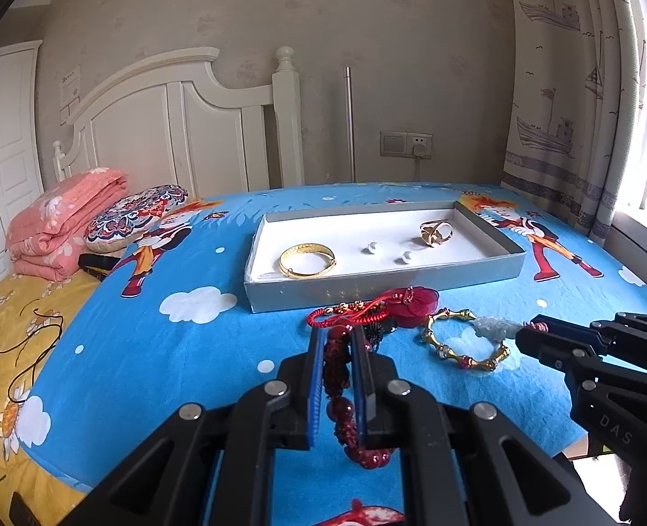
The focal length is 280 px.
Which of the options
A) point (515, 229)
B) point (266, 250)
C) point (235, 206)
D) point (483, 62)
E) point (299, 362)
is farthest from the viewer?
point (483, 62)

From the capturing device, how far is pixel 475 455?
0.155ft

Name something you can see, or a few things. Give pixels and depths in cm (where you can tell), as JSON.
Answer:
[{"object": "gold ring", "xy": [435, 229]}, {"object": "dark red bead bracelet", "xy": [344, 402]}, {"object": "gold bangle", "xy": [306, 261]}, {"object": "folded pink quilt", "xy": [62, 222]}, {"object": "patterned pillow", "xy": [134, 208], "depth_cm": 65.7}, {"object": "red flower pendant", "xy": [414, 301], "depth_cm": 21.9}]

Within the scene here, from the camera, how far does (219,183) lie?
3.197 feet

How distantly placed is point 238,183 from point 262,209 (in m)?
0.548

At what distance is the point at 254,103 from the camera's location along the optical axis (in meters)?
0.807

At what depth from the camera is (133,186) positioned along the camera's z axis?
1027 millimetres

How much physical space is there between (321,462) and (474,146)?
100.3 cm

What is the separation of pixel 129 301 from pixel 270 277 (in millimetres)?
180

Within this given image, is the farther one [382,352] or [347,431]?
[382,352]

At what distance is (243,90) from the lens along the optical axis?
78.9 centimetres

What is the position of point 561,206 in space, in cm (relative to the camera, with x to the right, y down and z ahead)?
(60.2, -14.7, 50.9)

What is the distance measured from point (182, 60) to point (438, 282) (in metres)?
1.103

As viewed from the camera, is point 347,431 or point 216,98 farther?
point 216,98

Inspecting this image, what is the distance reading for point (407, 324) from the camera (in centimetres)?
21.7

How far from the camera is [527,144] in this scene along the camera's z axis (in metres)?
0.527

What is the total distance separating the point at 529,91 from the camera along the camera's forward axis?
1.532ft

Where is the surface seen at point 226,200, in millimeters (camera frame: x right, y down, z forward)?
(-201, -129, 543)
